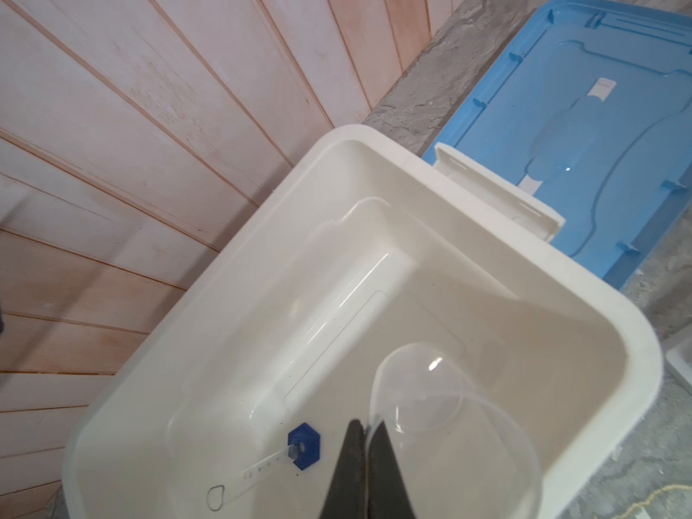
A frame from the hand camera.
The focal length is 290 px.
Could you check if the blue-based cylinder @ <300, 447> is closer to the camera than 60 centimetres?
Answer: Yes
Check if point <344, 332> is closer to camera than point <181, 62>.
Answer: No
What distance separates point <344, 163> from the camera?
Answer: 23.1 centimetres
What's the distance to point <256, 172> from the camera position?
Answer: 37.8 centimetres
